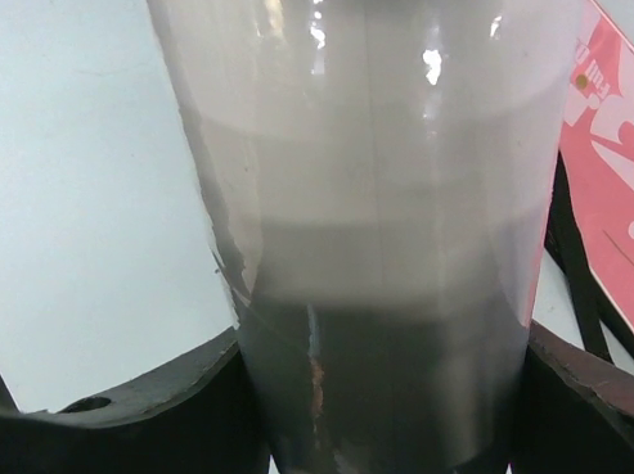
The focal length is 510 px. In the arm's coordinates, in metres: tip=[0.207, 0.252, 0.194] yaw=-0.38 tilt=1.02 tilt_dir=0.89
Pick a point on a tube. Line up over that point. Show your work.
Tube: at (369, 87)
Spot straight below the gripper: (267, 296)
Gap right in the picture ≈ -0.043 m, ignoring height (the point only appears right of the landing spot because of the viewpoint)
Gap up in the picture ≈ 0.028 m
Picture right, in the arm's axes = (cos(yaw), sin(yaw)) = (cos(-0.38), sin(-0.38)) = (0.929, -0.371)
Picture up, in the arm's axes = (-sin(yaw), cos(yaw)) = (0.371, 0.929)
Move = gap right * picture right + gap up * picture up = -0.043 * (0.929, -0.371) + 0.028 * (0.371, 0.929) = (-0.030, 0.042) m
Target = tip + move = (0.207, 0.252) + (-0.030, 0.042) = (0.177, 0.294) m
Length of the move = sqrt((-0.030)^2 + 0.042^2) = 0.052 m
Lined up to begin with (within 0.02 m)? 0.052 >= 0.02, so no
